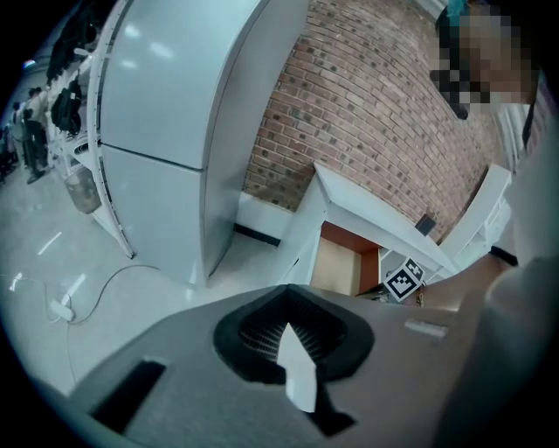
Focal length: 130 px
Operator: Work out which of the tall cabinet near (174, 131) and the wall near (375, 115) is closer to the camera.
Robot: The tall cabinet
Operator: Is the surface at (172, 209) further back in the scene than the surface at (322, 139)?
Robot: No
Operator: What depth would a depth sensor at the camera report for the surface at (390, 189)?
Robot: 81.5 centimetres
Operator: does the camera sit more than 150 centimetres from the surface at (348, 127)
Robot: No
